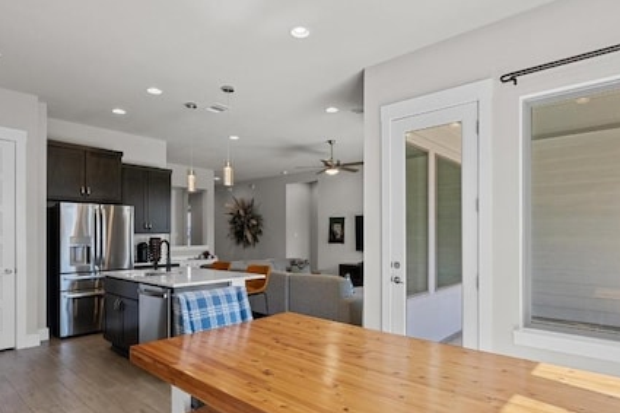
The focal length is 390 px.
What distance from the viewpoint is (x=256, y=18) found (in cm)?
282

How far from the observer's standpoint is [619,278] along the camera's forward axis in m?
2.31

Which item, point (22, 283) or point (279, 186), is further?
point (279, 186)

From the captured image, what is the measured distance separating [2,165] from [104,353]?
7.47ft

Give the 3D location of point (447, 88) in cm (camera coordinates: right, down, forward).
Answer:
(104, -88, 304)

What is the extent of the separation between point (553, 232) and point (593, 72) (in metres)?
1.00

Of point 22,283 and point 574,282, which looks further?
point 22,283

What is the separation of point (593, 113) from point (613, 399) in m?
1.98

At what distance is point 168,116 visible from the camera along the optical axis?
514 centimetres

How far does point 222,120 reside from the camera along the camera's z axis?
5290 millimetres

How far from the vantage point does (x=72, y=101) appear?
15.2 feet

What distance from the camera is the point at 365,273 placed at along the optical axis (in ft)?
11.2

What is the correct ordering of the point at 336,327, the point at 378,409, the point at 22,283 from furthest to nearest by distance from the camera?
the point at 22,283 > the point at 336,327 > the point at 378,409

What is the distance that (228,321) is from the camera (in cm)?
235

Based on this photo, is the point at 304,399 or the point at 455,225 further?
the point at 455,225

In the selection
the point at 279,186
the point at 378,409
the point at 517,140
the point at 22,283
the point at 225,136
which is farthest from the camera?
the point at 279,186

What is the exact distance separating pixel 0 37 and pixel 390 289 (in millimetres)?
3591

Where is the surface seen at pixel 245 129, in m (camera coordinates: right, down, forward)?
(-0.90, -1.08, 5.72)

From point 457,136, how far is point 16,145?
14.8ft

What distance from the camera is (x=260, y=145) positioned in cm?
672

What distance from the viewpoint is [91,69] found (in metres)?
3.73

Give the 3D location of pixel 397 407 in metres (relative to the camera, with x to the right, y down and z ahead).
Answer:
(0.27, 0.61, 1.14)

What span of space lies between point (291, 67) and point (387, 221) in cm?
161
